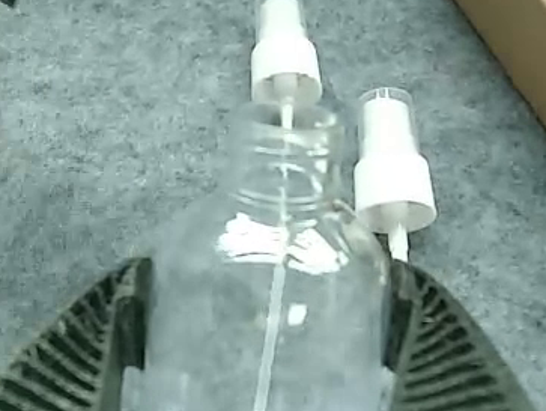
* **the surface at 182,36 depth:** 242 mm
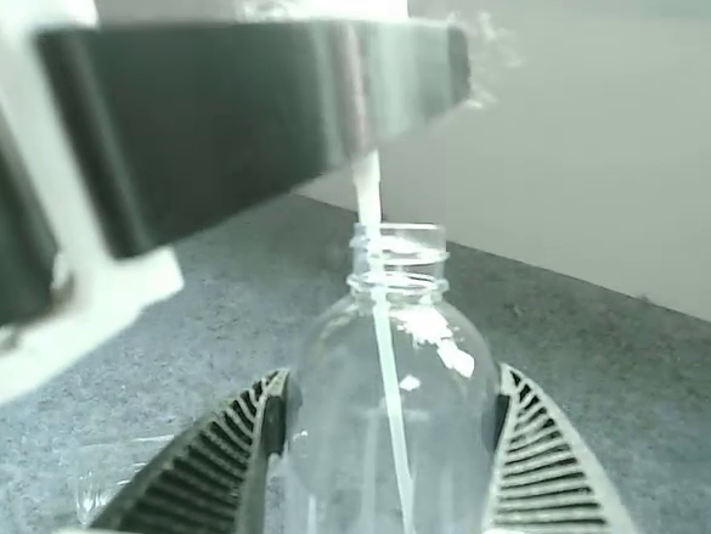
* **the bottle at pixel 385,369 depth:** 103 mm
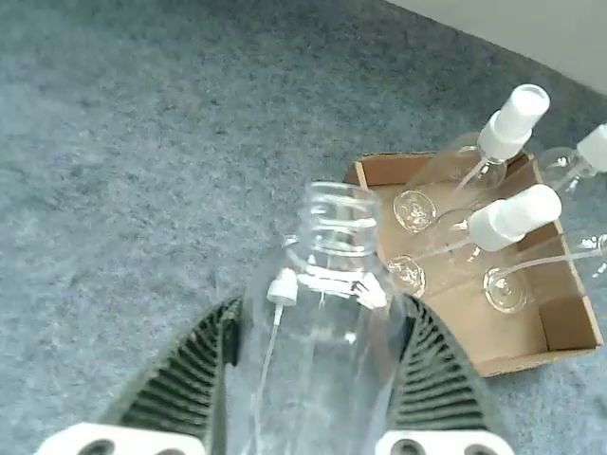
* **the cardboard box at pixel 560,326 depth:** 321 mm
